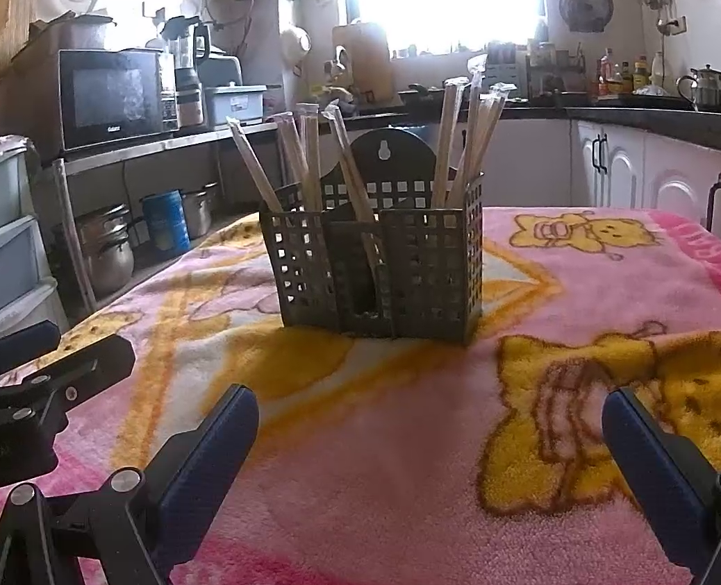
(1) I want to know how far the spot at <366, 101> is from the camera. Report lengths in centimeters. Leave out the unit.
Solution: 213.5
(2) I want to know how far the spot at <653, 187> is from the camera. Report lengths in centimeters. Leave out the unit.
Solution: 73.9
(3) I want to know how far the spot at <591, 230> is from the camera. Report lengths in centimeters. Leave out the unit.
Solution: 52.5
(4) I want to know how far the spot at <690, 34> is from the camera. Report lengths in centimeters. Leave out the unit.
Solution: 111.0
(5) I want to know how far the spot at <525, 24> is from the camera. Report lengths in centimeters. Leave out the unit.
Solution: 182.8
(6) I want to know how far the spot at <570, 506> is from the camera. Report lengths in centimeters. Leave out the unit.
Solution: 16.6
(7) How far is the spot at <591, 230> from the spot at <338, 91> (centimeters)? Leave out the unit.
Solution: 179.2
